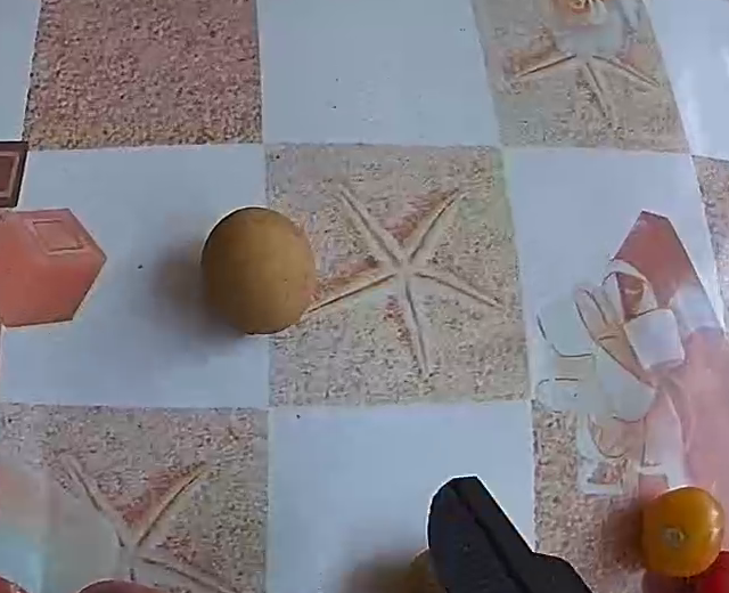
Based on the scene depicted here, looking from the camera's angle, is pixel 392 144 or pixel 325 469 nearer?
pixel 325 469

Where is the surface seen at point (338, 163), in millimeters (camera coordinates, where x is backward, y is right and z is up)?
(-178, -6, 34)

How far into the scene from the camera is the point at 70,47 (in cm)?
17.7

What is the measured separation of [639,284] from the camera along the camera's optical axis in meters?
0.182

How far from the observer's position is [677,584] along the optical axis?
16.3 cm

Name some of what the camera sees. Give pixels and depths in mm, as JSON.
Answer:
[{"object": "round tan fruit", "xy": [255, 270], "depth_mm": 143}]

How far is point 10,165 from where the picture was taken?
0.165 m

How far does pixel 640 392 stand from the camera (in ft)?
0.572

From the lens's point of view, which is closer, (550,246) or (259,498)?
(259,498)

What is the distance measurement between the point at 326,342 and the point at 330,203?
1.38 inches

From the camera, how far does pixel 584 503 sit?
0.165 meters

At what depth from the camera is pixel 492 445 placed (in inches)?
6.48

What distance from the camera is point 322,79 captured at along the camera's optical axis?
0.184 metres

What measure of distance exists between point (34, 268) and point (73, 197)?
21mm

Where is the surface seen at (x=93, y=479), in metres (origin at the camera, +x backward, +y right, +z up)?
(-0.148, -0.060, -0.042)

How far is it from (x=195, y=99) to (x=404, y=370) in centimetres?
8.8
